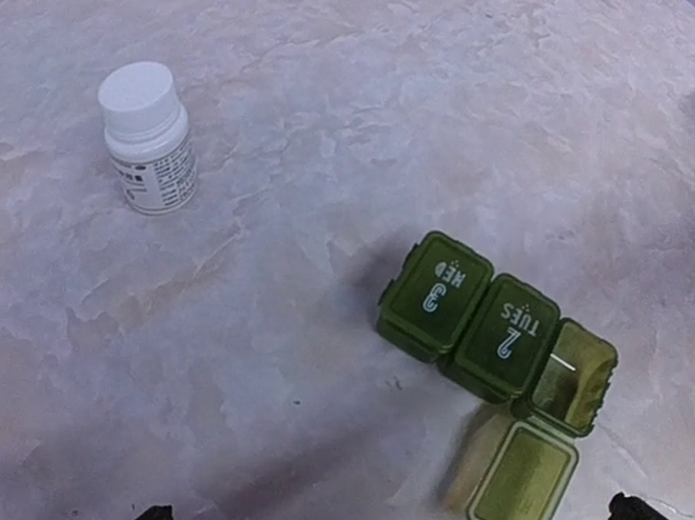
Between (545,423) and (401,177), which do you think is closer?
(545,423)

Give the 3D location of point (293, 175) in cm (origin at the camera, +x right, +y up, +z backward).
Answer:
(-2.4, 3.8, -22.5)

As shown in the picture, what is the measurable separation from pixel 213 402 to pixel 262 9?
24.3cm

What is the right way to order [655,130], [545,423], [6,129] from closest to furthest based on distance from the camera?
[545,423], [6,129], [655,130]

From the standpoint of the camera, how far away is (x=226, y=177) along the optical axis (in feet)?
0.722

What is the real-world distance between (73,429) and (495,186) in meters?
0.210

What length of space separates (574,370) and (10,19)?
406mm

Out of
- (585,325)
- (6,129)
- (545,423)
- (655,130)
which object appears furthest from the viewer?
(655,130)

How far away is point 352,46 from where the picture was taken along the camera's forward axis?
0.920ft

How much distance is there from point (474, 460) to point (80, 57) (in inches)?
11.64

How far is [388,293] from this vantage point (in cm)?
16.9

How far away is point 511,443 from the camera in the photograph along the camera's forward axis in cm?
15.5

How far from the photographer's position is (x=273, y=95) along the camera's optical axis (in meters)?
0.252

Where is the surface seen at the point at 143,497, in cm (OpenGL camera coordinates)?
(-7.0, -7.9, -14.9)

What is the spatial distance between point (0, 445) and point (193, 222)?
120 mm

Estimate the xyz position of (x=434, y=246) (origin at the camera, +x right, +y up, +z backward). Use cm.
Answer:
(3.1, 0.5, -17.8)

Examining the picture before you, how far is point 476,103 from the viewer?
0.266m

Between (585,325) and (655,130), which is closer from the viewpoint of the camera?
(585,325)

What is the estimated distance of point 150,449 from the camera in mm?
158

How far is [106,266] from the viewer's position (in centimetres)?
19.2

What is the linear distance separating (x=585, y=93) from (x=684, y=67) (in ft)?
0.496

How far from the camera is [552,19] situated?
33.6 centimetres

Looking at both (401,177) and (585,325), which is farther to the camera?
(401,177)
